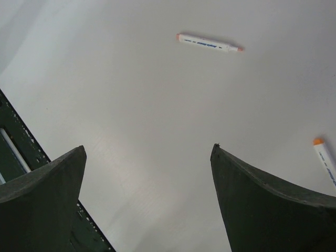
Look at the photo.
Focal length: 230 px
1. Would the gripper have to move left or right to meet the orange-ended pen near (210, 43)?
right
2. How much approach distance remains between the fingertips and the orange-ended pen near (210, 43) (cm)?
~26.0 centimetres
